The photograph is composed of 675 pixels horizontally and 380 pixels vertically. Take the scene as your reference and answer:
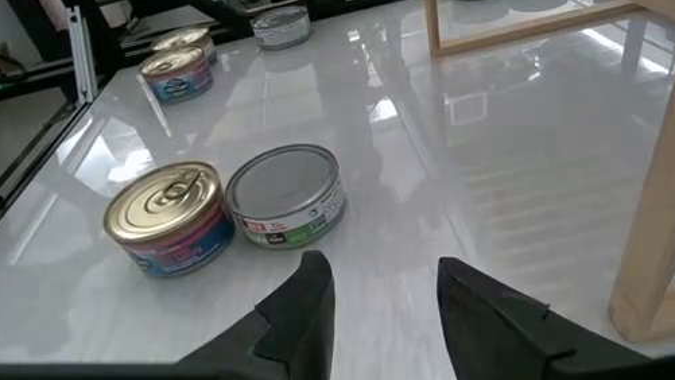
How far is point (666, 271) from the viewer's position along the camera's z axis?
0.175m

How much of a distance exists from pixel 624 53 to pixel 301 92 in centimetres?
33.7

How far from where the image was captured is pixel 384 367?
0.226 meters

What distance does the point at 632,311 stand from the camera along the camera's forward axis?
0.203m

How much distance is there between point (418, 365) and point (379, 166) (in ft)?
0.589

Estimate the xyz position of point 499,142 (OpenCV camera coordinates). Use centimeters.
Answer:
(13.3, -3.9, 35.5)

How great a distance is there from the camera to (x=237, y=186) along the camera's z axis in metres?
0.331

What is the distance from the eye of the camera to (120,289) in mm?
316

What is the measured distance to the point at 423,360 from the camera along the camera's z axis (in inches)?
8.82

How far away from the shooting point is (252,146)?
43.4cm

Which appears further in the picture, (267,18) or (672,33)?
(267,18)

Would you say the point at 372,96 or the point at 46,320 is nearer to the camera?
the point at 46,320

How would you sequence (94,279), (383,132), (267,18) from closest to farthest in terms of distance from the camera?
(94,279) → (383,132) → (267,18)

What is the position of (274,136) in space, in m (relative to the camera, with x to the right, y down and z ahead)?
(-0.063, -0.053, 0.439)

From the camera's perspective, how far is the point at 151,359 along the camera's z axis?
26.2 centimetres

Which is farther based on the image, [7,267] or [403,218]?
[7,267]

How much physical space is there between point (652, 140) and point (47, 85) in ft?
2.723

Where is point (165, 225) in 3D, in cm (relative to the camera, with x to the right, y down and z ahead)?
(-11.4, 2.4, 29.1)

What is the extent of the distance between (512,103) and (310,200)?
22.1 centimetres

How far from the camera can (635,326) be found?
0.203 metres

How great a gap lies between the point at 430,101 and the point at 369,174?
121 mm

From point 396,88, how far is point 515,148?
16.4cm

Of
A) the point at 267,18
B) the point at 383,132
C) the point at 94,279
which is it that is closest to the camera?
the point at 94,279
